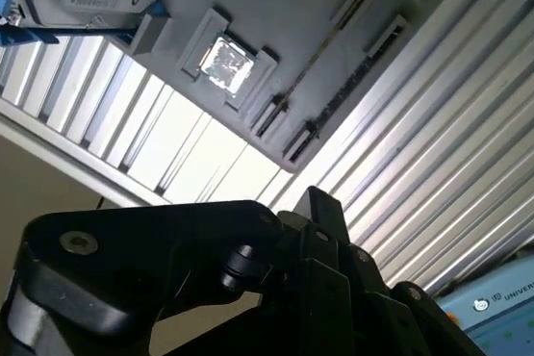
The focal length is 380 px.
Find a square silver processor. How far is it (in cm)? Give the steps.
Location: (226, 63)
Edge pixels: (208, 52), (246, 78)
Apparent size = sqrt((246 - 208)^2 + (78 - 52)^2) = 46 px
Actual size ≈ 3.5 cm
Depth = focal length * actual size / apparent size = 380 * 3.5 / 46 = 28.9 cm
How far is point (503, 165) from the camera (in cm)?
36.2
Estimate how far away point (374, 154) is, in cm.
35.8
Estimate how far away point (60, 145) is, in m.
0.358
